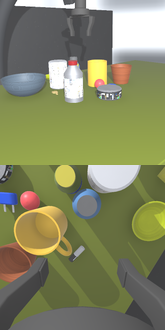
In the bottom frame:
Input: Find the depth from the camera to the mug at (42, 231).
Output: 32.8cm
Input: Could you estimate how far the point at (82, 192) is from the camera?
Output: 21.3cm
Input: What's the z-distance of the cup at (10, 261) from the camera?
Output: 33.5cm
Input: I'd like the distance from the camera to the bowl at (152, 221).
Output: 31.4cm
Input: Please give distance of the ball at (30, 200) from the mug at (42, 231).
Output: 8.0cm
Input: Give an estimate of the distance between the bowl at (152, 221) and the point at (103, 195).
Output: 13.3cm
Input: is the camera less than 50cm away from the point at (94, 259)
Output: Yes
